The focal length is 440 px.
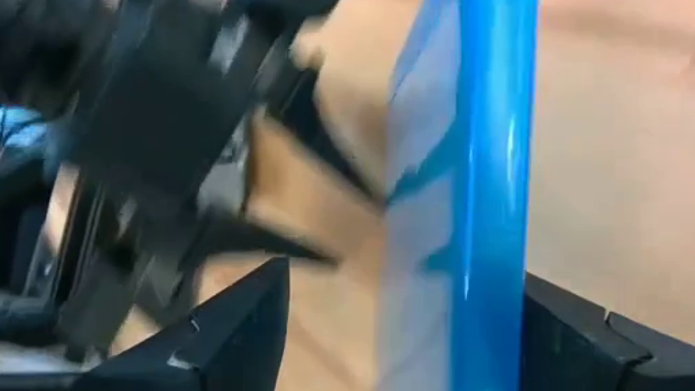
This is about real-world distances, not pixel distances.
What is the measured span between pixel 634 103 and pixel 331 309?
16.6cm

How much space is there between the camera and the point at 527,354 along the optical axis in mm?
81

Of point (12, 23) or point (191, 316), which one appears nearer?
point (191, 316)

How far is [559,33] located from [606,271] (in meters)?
0.09

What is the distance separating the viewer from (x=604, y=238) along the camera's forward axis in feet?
0.52

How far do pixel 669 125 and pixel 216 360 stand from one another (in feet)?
0.53

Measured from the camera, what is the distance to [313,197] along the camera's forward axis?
0.827 feet

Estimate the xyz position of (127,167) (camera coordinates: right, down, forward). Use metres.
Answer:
(-0.060, -0.008, 0.122)

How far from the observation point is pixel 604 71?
0.16 meters

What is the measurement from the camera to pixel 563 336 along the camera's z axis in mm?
71

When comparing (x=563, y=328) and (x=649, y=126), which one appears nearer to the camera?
(x=563, y=328)

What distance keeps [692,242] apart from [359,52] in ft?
0.56

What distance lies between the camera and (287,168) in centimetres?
26.8

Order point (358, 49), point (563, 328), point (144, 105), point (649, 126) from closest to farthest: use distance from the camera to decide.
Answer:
point (563, 328) < point (144, 105) < point (649, 126) < point (358, 49)

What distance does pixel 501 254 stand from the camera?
76 mm

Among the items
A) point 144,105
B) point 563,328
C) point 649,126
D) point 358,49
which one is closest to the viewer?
point 563,328

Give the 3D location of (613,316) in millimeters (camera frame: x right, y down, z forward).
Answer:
(45, 20, 73)

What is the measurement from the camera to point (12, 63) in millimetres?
146

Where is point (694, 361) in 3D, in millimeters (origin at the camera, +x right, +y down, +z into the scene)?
(47, 22, 58)

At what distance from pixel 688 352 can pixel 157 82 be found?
0.12 meters

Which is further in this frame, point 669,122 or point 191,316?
point 669,122

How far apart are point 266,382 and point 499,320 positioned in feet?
0.15

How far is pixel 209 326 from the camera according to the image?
0.07m
